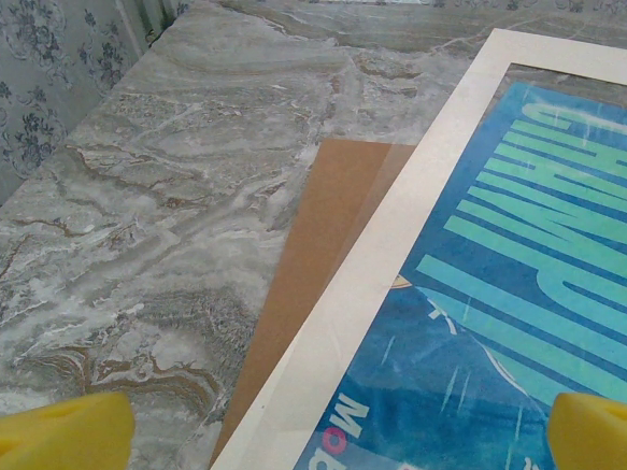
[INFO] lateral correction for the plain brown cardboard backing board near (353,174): Right: 0.8 cm.
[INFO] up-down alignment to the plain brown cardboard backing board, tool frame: Up: 1.3 cm.
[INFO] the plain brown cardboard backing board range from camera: 23.3 cm.
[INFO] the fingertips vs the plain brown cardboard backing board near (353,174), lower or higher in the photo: Lower.
